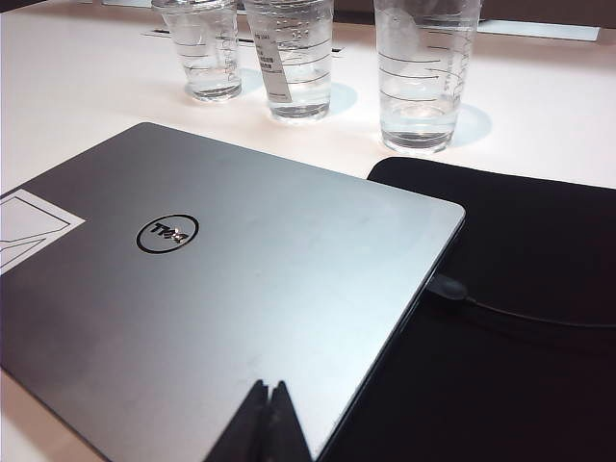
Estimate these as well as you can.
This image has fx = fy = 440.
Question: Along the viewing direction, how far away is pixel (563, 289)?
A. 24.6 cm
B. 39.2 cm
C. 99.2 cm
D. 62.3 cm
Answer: A

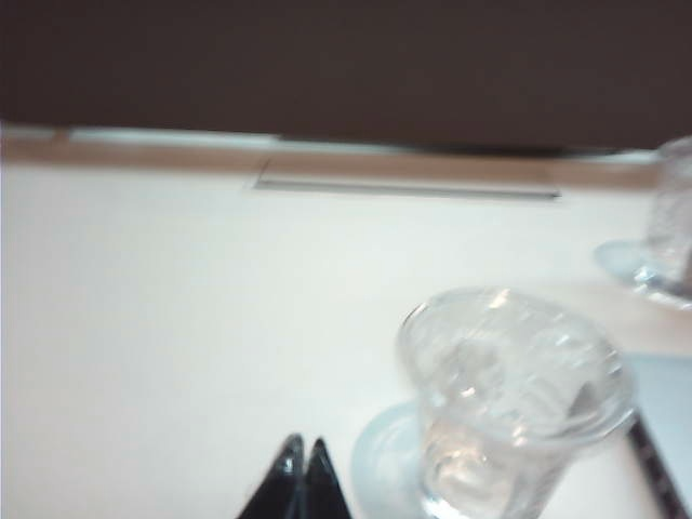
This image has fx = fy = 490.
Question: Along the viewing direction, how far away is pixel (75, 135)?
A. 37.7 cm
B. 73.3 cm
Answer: B

